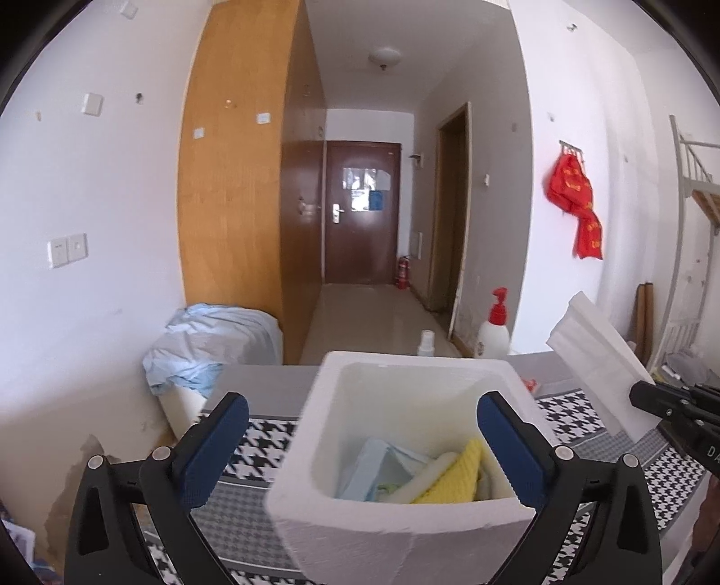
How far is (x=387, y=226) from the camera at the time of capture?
3709 mm

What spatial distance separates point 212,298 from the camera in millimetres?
1356

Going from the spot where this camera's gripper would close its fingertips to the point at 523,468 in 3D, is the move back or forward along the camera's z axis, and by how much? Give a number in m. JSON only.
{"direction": "back", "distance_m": 0.063}

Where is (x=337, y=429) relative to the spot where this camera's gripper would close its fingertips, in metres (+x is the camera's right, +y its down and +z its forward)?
(-0.019, 0.059, 0.079)

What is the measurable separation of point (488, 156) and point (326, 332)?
1.928 m

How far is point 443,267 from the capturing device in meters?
2.780

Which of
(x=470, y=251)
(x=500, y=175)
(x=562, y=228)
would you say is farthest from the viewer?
(x=470, y=251)

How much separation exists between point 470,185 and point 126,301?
89.77 inches

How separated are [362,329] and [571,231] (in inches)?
74.25

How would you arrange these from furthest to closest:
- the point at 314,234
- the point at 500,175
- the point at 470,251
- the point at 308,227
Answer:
the point at 314,234 > the point at 308,227 > the point at 470,251 > the point at 500,175

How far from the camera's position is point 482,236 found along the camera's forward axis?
5.785 feet

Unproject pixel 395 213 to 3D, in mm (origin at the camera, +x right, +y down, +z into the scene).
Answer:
(459, -1382, 3648)

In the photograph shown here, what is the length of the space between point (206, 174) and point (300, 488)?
148.6 centimetres

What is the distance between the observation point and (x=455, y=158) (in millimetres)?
2335

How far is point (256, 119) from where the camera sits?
1043mm

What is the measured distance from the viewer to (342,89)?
2.447 meters

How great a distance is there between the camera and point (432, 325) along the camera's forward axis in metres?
2.677

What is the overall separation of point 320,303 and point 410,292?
1.237m

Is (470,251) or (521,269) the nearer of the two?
(521,269)

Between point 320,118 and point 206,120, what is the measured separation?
1.887 metres

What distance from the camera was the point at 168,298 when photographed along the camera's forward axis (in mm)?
1165

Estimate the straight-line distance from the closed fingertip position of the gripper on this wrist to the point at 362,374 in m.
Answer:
0.122

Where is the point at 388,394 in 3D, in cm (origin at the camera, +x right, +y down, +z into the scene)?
(2.5, 7.7, 25.6)

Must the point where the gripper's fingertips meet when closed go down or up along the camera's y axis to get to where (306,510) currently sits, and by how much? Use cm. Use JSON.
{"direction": "down", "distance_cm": 6.0}

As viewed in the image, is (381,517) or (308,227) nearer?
(381,517)

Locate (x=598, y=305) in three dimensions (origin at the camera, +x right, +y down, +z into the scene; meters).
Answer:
(1.639, -0.058, 1.402)
